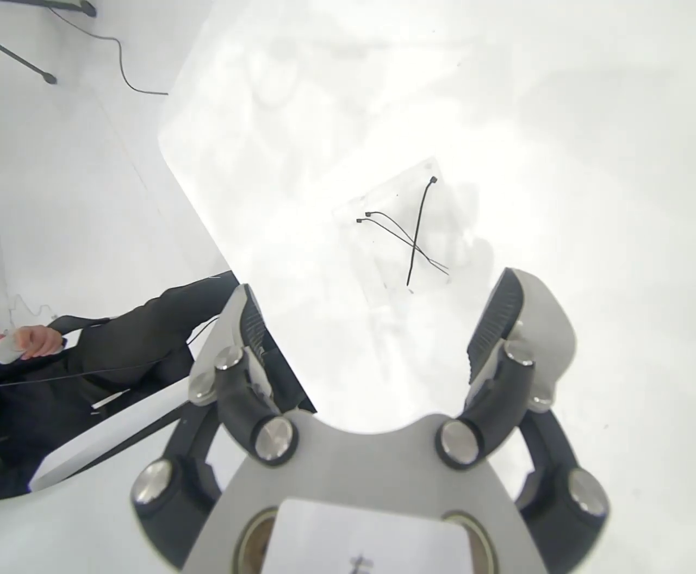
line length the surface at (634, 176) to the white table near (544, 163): 53 mm
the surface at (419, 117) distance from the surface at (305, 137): 116 mm
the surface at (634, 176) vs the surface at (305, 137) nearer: The surface at (634, 176)
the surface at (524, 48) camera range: 171 mm
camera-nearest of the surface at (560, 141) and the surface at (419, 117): The surface at (560, 141)
